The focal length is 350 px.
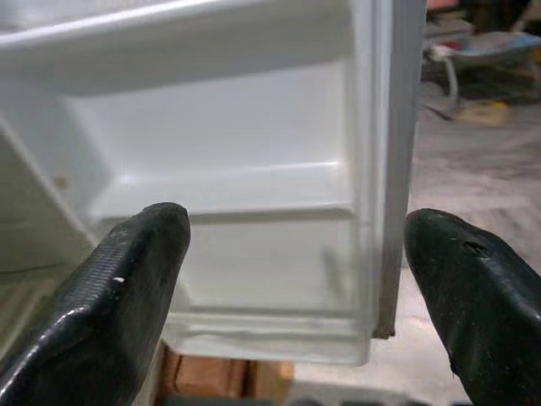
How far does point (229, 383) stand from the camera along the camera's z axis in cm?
76.1

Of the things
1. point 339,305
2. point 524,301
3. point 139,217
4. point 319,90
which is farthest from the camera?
point 339,305

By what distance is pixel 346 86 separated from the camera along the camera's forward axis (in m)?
0.34

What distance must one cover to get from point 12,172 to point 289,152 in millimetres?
303

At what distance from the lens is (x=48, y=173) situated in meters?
0.40

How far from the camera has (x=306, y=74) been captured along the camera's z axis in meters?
0.34

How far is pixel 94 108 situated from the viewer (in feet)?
1.31

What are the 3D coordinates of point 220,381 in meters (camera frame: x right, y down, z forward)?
(-0.111, 0.376, 0.725)

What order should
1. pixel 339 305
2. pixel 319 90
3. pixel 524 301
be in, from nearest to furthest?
1. pixel 524 301
2. pixel 319 90
3. pixel 339 305

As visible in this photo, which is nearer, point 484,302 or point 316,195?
point 484,302

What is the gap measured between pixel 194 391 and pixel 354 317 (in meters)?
0.38

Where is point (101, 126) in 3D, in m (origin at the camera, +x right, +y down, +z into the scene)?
(-0.210, -0.094, 0.418)

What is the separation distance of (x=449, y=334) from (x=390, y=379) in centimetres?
85.2

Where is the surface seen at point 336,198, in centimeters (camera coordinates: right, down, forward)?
(7.3, -0.6, 39.5)

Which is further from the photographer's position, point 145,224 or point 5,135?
point 5,135

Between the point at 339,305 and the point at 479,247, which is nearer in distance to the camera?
the point at 479,247

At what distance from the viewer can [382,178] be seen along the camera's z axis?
356 millimetres

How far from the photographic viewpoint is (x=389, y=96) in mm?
303

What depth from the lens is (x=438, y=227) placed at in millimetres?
88

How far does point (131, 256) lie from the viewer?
6.8 cm

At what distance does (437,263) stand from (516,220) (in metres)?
1.25

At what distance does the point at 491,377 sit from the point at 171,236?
2.90 inches

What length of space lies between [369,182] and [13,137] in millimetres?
383
